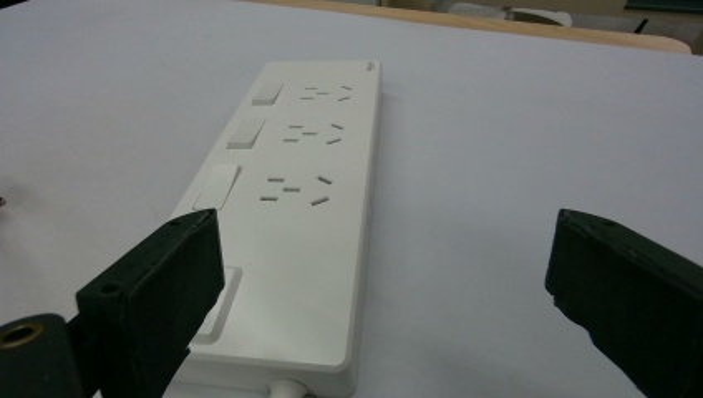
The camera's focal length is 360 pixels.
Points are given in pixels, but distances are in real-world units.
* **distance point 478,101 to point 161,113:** 23 cm
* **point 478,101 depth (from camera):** 25 cm
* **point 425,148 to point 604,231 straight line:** 15 cm
